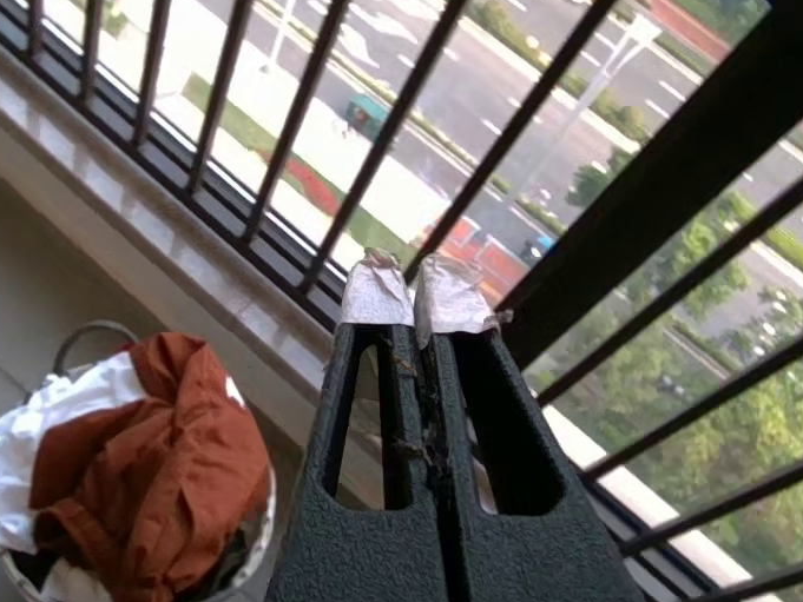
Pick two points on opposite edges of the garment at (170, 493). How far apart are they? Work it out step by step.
Actual size ≈ 20.8 cm
Edge pixels: (91, 413), (225, 549)
Apparent size = sqrt((225 - 91)^2 + (549 - 413)^2) = 191 px
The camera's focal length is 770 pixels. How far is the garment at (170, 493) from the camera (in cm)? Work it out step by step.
Depth = focal length * actual size / apparent size = 770 * 20.8 / 191 = 83.9 cm
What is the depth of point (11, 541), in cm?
83.5
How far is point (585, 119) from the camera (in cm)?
74.9
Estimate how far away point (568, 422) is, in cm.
95.8
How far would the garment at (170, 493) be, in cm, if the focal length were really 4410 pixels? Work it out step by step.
Depth = focal length * actual size / apparent size = 4410 * 20.8 / 191 = 480.3 cm
